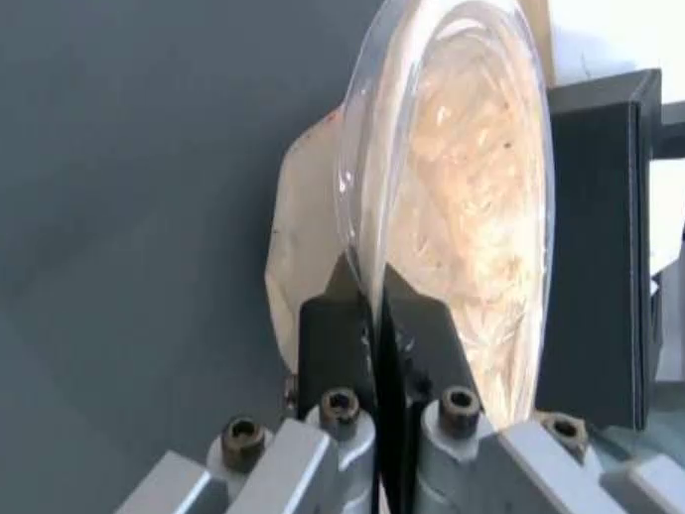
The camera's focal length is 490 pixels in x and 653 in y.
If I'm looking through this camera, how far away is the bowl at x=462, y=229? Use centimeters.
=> 21.2
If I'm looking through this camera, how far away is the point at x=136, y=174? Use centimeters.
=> 15.1
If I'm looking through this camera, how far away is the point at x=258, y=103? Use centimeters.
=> 19.1
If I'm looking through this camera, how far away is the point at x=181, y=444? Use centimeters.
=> 16.3
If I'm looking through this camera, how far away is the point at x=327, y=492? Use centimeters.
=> 8.5
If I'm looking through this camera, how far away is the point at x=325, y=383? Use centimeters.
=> 10.4
